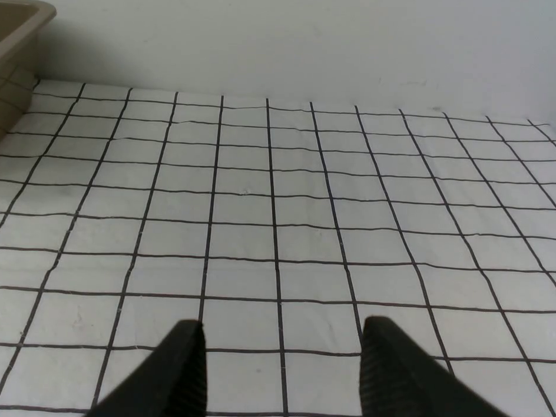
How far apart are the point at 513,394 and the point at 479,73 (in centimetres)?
37.8

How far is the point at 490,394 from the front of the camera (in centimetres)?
29.1

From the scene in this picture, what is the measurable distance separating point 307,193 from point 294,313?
0.136 m

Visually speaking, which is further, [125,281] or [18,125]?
[18,125]

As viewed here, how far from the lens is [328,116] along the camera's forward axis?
0.561 m

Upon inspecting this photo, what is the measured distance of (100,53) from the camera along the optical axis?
56.0 cm

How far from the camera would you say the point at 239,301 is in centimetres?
33.1

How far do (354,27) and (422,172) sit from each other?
17.0cm

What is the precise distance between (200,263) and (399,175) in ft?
0.688

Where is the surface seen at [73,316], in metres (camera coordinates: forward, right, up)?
(0.308, -0.119, -0.063)

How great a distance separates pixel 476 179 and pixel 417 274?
156mm

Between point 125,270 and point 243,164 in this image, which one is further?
point 243,164

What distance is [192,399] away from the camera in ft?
0.324

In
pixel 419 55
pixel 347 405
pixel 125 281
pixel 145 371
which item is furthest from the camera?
pixel 419 55

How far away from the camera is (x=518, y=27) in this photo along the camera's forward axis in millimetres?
544

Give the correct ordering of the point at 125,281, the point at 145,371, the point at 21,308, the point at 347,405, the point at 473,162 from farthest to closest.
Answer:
the point at 473,162 > the point at 125,281 > the point at 21,308 > the point at 347,405 > the point at 145,371

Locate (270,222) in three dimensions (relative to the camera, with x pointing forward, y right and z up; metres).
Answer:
(0.401, -0.006, -0.011)

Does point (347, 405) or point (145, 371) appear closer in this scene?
point (145, 371)

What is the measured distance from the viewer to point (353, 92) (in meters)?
0.583

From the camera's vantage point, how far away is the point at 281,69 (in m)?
0.569

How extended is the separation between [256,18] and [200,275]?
1.002 ft

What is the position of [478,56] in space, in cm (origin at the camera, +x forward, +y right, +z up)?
(56.0, 20.6, 15.7)

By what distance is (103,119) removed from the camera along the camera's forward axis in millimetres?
512
